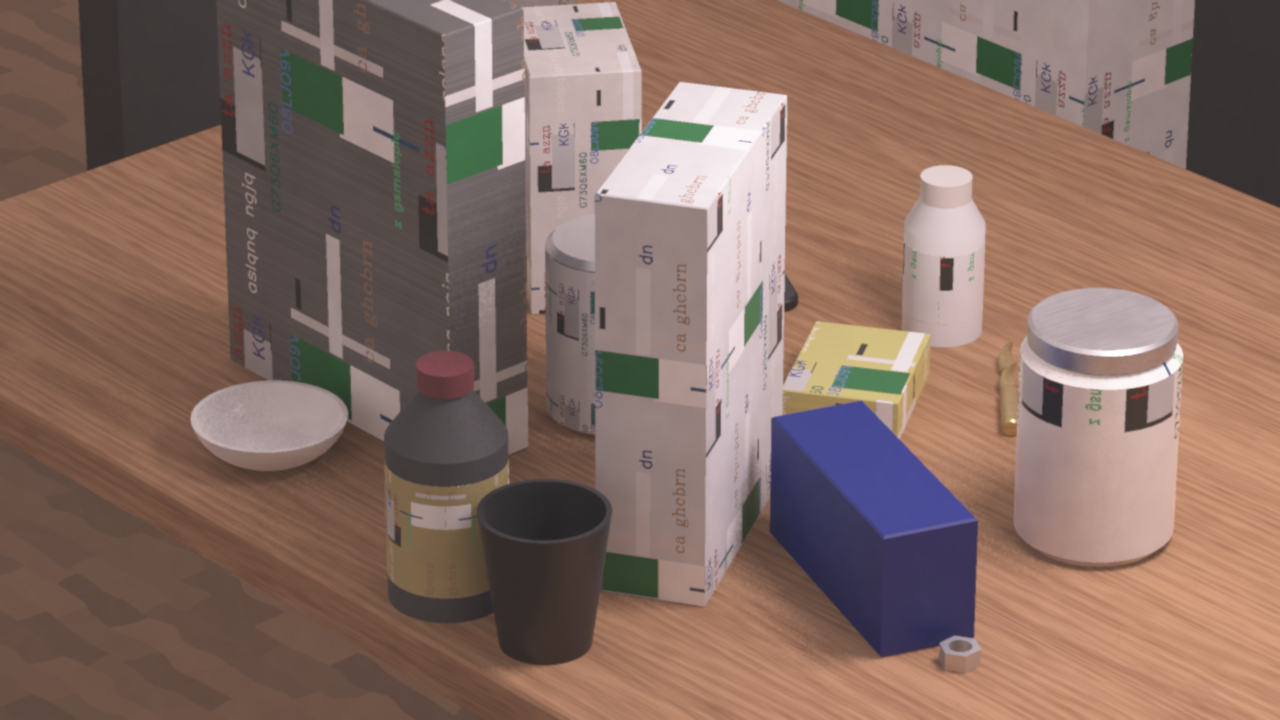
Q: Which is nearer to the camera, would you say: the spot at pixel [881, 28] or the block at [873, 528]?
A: block at [873, 528]
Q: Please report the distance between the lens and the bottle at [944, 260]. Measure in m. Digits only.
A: 2.96
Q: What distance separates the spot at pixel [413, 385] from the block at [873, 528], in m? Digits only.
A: 0.32
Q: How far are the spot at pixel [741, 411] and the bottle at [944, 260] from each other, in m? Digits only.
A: 0.27
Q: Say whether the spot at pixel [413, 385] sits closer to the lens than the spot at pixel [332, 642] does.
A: Yes.
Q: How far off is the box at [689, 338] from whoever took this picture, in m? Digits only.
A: 2.64
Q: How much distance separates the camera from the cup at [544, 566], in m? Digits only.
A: 2.61
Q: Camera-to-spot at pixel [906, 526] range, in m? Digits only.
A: 2.63
